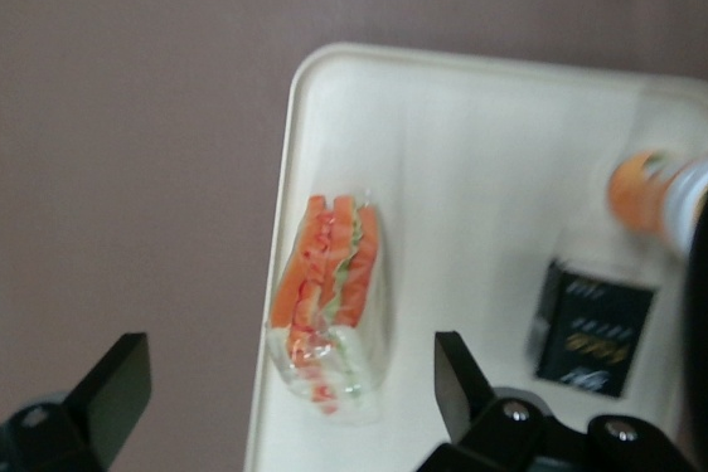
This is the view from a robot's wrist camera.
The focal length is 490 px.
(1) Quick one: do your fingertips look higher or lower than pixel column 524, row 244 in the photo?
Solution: Lower
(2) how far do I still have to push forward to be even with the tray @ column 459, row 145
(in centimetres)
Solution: ~15.7 cm
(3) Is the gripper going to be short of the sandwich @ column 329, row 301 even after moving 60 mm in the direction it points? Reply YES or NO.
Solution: YES
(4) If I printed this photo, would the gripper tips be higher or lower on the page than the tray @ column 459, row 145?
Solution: Lower
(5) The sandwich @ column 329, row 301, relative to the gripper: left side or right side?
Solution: Right
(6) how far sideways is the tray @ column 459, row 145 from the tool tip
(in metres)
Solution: 0.092 m right
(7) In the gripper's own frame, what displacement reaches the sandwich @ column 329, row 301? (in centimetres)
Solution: 1.1 cm right, 4.3 cm down, 13.3 cm forward
